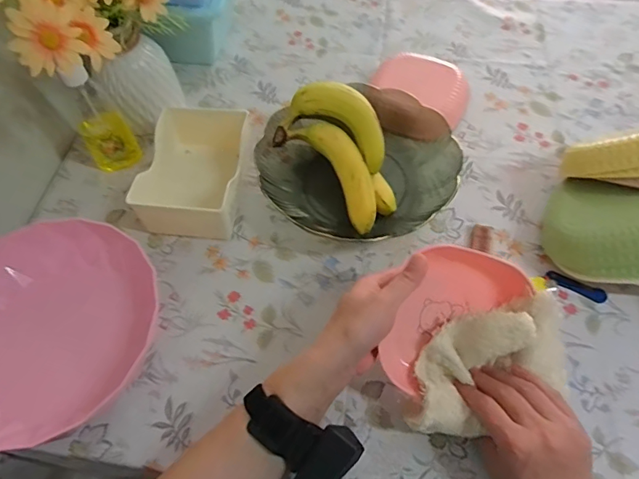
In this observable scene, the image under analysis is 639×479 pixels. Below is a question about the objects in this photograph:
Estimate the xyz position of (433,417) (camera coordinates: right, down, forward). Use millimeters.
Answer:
(99, 156, 416)

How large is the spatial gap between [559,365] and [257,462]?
287mm

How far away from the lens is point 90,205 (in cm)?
60.3

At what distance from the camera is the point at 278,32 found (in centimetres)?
78.3

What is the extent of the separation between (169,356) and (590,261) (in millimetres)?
452

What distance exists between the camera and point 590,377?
480 mm

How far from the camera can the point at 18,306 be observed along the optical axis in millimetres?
516

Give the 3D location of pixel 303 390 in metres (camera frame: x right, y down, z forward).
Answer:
(-0.014, 0.127, 0.393)

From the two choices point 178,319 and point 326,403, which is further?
point 178,319

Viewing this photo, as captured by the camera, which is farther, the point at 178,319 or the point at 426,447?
the point at 178,319

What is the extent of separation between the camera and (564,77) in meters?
0.71

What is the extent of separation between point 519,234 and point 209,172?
39.8 cm

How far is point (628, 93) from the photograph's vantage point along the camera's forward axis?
69.2cm

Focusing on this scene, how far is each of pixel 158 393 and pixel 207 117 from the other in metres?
0.35

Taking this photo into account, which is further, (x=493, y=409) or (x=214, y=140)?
(x=214, y=140)

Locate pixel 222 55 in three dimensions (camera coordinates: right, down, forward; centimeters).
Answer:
(-15.8, -29.6, 74.8)

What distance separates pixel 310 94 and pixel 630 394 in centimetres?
46.2

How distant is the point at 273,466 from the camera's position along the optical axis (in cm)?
38.9

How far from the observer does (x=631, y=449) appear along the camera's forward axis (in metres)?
0.45

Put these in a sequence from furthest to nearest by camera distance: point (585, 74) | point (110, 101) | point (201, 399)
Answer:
point (585, 74)
point (110, 101)
point (201, 399)

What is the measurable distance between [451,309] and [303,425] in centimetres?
18.1

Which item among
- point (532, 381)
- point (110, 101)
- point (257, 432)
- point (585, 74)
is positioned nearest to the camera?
point (257, 432)

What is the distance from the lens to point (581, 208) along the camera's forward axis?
50.8 cm
